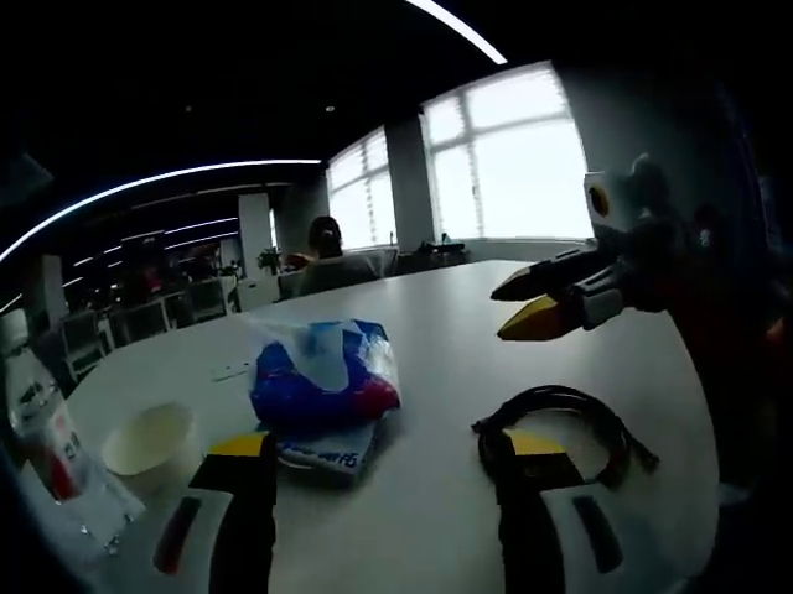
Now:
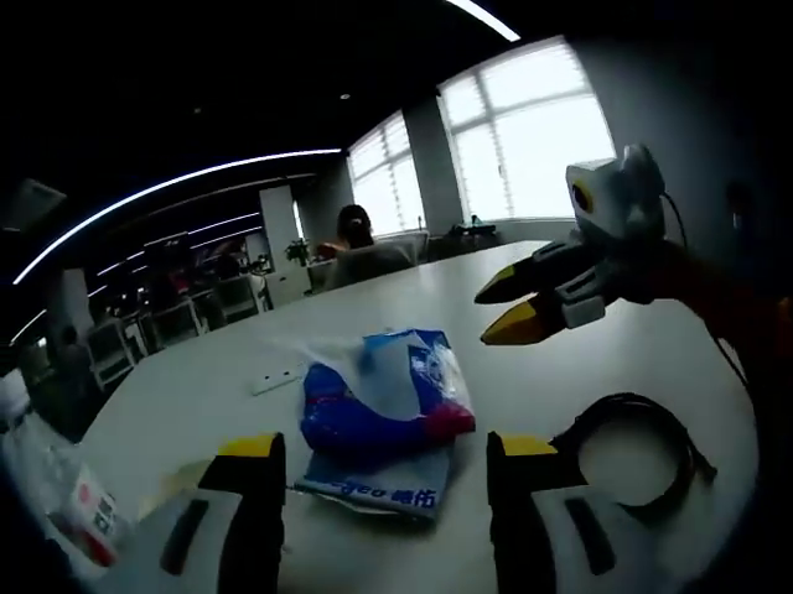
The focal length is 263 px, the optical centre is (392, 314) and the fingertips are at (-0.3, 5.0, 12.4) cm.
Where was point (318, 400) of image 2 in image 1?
[268, 376]
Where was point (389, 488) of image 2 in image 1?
[319, 449]
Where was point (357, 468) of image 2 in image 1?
[297, 435]
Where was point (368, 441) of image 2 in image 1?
[307, 410]
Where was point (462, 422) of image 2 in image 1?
[388, 397]
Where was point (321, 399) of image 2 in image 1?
[271, 375]
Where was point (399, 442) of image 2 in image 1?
[333, 413]
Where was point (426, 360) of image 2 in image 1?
[360, 344]
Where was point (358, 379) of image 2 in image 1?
[302, 357]
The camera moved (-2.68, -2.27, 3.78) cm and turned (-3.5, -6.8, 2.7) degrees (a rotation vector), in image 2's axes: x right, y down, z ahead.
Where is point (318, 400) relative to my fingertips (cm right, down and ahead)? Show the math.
In image 1: (268, 376)
Lens distortion: small
Without the rotation = (268, 376) rotated by (3.5, 6.8, -2.7) degrees = (308, 362)
Disparity in y = 362 − 400 = -38 px
Pixels from centre = 362 − 314 = 48 px
Depth = (focal length × move down − pixels from centre × move ahead) ÷ disparity = (263 × (-2.27) − 48 × 3.78) ÷ (-38) = (-597.01 − 181.44) ÷ (-38) = -778.45 ÷ (-38) = 20.5 cm
Right of the camera ≈ -6.2 cm
Down from the camera ≈ 7.2 cm
Offset = (right, down, depth) − fingertips = (-6.2, 7.2, 20.5) − (-0.3, 5.0, 12.4) = (-5.9, 2.2, 8.1) cm
Would closing now pinch that exact spot? no
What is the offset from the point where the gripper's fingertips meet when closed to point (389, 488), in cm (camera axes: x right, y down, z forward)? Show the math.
In image 1: (319, 449)
Lens distortion: too large to triangulate
Depth by eye ≈ 15.0 cm
Right of the camera ≈ -0.2 cm
Down from the camera ≈ 11.8 cm
Offset = (right, down, depth) − fingertips = (-0.2, 11.8, 15.0) − (-0.3, 5.0, 12.4) = (0.1, 6.8, 2.6) cm
Would closing now pinch that exact spot? no
